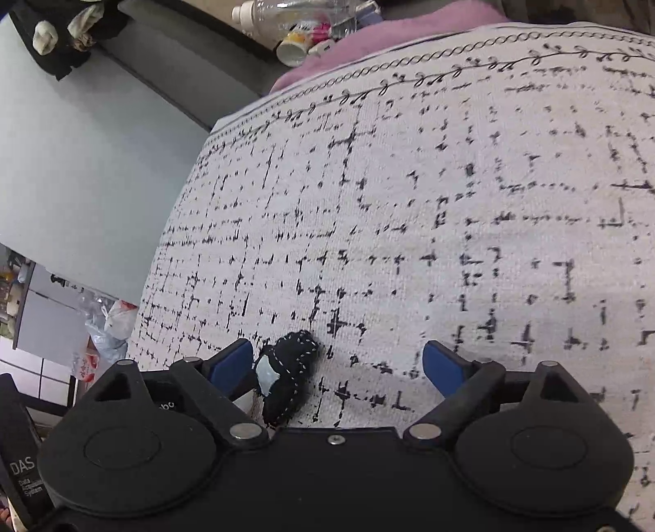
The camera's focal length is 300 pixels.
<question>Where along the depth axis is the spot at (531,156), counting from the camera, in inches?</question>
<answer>5.7 in</answer>
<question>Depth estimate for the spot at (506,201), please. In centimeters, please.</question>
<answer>14.7 cm</answer>
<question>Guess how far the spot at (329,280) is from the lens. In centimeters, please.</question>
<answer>20.4 cm</answer>
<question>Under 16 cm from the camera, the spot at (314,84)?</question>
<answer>No</answer>
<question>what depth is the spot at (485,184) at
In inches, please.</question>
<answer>6.2 in</answer>
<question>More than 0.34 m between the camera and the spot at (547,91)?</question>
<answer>No</answer>
